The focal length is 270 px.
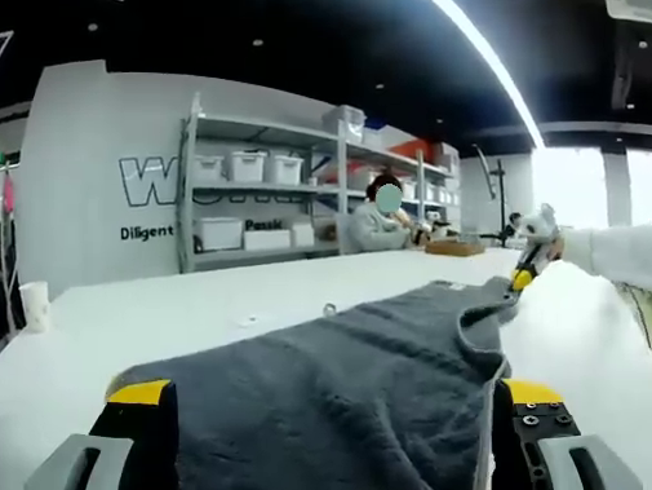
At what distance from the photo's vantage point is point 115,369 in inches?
9.06

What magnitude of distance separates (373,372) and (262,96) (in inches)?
128.96

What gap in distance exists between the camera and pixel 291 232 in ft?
9.028

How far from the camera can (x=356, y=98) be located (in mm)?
3396

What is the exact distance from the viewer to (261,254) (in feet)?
7.767

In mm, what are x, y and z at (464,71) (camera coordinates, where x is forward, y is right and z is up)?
(2495, 1621, 2115)

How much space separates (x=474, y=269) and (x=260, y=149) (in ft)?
8.407

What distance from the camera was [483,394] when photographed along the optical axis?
0.191 metres

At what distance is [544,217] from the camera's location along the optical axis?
433 mm

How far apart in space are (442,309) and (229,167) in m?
2.099

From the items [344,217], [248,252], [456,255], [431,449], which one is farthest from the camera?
[248,252]

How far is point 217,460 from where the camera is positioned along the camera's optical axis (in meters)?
0.129

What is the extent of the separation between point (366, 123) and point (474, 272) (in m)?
3.700

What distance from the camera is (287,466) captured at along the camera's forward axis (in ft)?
0.435

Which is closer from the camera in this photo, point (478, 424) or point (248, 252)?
point (478, 424)

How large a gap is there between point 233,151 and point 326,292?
2.441m

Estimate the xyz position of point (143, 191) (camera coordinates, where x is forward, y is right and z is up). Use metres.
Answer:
(2.086, -1.672, 0.514)

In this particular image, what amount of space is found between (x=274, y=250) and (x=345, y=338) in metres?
2.112

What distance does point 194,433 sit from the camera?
152mm

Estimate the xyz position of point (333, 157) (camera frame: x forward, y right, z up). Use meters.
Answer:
(3.407, 0.095, 1.133)

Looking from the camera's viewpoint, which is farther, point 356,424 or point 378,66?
point 378,66

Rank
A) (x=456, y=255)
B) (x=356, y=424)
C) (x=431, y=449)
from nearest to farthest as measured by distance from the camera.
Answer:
(x=431, y=449) < (x=356, y=424) < (x=456, y=255)

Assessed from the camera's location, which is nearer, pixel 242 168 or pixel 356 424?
pixel 356 424
